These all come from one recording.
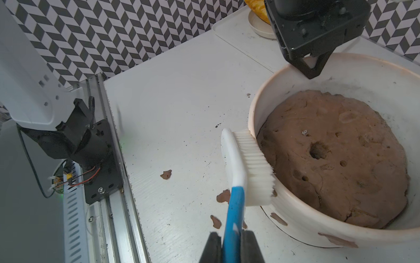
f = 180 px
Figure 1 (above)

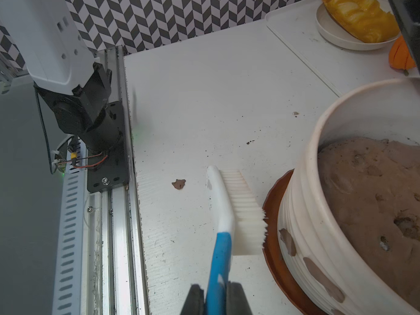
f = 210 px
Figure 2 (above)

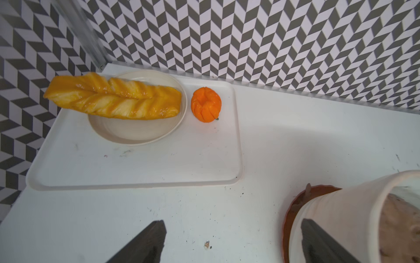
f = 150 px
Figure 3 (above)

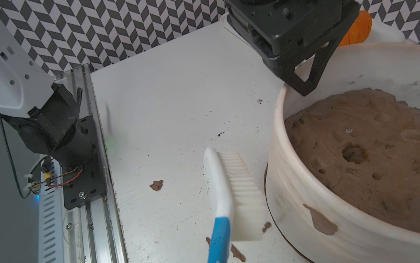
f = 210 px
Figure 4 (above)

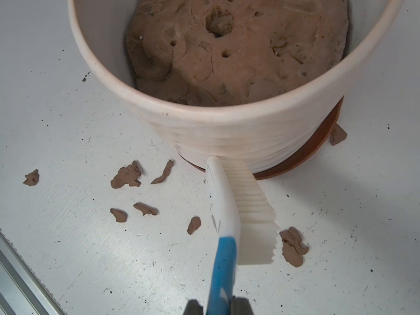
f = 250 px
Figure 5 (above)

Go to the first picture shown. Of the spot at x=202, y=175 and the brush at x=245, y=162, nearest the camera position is the brush at x=245, y=162.
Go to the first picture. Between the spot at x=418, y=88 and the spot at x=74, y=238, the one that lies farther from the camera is the spot at x=74, y=238.
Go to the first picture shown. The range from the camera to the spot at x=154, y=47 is 60.7 centimetres.
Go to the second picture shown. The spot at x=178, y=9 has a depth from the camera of 52.7 centimetres.
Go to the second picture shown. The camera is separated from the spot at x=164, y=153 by 37.1 centimetres.
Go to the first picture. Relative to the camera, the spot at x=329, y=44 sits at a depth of 15.9 centimetres.
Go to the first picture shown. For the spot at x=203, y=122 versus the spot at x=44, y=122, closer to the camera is the spot at x=44, y=122.
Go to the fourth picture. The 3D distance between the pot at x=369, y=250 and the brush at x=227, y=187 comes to 12.9 centimetres.
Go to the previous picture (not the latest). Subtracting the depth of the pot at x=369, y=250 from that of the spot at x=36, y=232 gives 15.4 centimetres.
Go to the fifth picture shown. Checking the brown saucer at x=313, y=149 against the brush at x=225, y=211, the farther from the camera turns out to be the brown saucer.
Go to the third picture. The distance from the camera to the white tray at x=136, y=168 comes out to 29.4 centimetres.
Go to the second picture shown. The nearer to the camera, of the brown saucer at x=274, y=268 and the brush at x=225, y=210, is the brush.
